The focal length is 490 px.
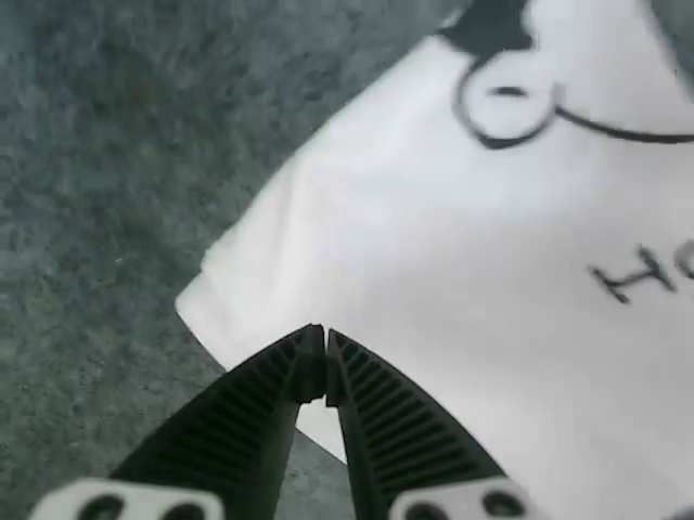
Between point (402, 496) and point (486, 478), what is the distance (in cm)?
1.6

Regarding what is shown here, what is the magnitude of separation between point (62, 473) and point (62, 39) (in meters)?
0.151

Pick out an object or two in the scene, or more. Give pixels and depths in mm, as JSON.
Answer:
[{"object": "white shirt", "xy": [455, 293], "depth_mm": 167}]

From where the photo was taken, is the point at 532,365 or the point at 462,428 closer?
the point at 462,428

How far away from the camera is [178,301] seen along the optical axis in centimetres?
16.5

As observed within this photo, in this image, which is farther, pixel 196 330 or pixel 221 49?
pixel 196 330

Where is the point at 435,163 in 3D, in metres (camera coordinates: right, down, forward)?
(0.025, -0.031, 0.156)

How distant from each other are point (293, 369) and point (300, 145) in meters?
0.074

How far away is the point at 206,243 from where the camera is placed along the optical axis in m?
0.161

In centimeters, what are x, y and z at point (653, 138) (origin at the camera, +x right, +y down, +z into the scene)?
(9.5, -3.9, 15.7)

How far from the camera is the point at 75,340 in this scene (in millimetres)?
168

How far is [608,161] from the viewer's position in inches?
6.22

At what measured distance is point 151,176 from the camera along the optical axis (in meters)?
0.155

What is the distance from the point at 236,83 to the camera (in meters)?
0.149

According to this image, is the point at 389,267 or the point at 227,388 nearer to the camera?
the point at 227,388

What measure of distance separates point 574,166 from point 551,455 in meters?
0.105

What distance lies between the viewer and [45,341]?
0.549 feet

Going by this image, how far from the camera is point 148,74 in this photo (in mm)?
147
